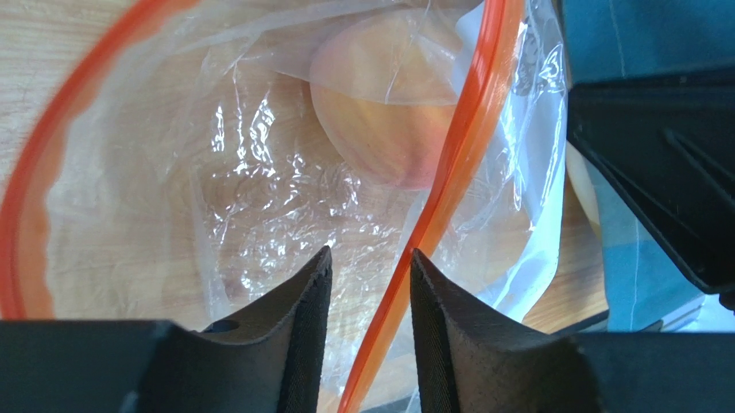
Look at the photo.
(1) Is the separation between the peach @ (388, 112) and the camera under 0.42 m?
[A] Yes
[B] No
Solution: A
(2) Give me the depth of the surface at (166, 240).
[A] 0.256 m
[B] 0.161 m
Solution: B
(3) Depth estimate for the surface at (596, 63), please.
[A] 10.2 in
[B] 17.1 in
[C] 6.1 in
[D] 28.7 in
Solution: C
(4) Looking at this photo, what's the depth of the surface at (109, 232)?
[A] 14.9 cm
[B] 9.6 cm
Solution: A
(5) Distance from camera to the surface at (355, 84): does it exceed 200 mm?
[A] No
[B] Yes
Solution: A
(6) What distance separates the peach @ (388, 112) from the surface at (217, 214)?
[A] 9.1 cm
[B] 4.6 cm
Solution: A
